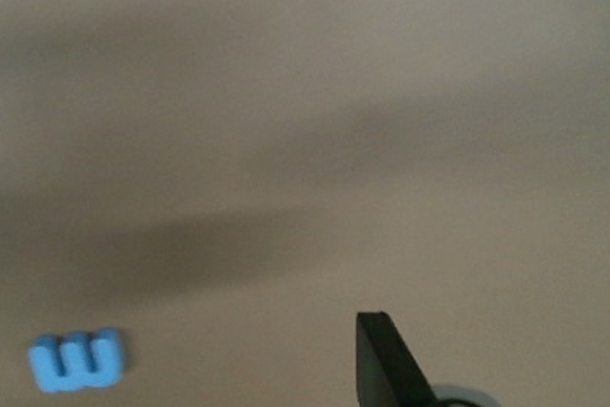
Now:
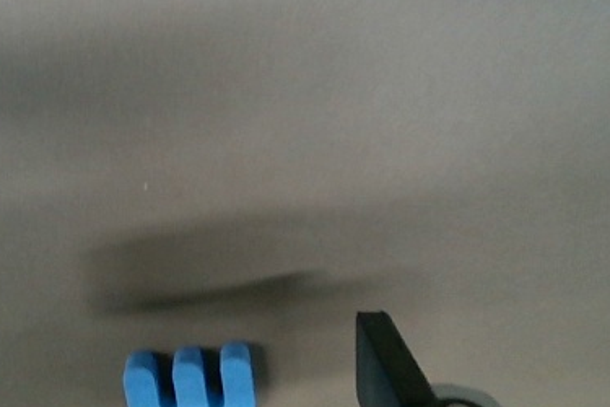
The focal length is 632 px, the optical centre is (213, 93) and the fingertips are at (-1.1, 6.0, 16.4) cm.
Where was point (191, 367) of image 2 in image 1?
[72, 345]
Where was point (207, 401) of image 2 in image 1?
[86, 366]
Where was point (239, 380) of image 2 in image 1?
[106, 352]
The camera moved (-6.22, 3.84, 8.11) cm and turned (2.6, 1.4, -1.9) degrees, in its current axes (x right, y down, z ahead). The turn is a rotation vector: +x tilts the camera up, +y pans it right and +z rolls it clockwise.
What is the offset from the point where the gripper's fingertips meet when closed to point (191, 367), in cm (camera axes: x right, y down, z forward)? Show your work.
In image 1: (72, 345)
Lens distortion: small
With the camera's turn undone = (72, 345) rotated by (-2.6, -1.4, 1.9) degrees = (44, 375)
Parallax in x = 44 − 191 = -147 px
Pixels from centre = 44 − 213 = -169 px
Depth = (focal length × move right − pixels from centre × move ahead) / parallax = (632 × (-6.22) − (-169) × 8.11) / (-147) = (-3931.04 − (-1370.59)) / (-147) = -2560.45 / (-147) = 17.4 cm
Right of the camera = (x − centre x) × depth / focal length = (191 − 213) × 17.4 / 632 = -0.6 cm
Down from the camera = (y − centre y) × depth / focal length = (367 − 93) × 17.4 / 632 = 7.5 cm
Offset = (right, down, depth) − fingertips = (-0.6, 7.5, 17.4) − (-1.1, 6.0, 16.4) = (0.5, 1.5, 1.0) cm
Is that point where the fingertips would close? maybe
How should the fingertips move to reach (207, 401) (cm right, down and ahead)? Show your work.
In image 1: (86, 366)
Lens distortion: small
With the camera's turn undone = (86, 366) rotated by (-2.6, -1.4, 1.9) degrees = (57, 398)
Parallax in x = 57 − 207 = -150 px
Pixels from centre = 57 − 213 = -156 px
Depth = (focal length × move right − pixels from centre × move ahead) / parallax = (632 × (-6.22) − (-156) × 8.11) / (-150) = (-3931.04 − (-1265.16)) / (-150) = -2665.88 / (-150) = 17.8 cm
Right of the camera = (x − centre x) × depth / focal length = (207 − 213) × 17.8 / 632 = -0.2 cm
Down from the camera = (y − centre y) × depth / focal length = (401 − 93) × 17.8 / 632 = 8.7 cm
Offset = (right, down, depth) − fingertips = (-0.2, 8.7, 17.8) − (-1.1, 6.0, 16.4) = (0.9, 2.7, 1.4) cm
Is that point where the fingertips would close? no
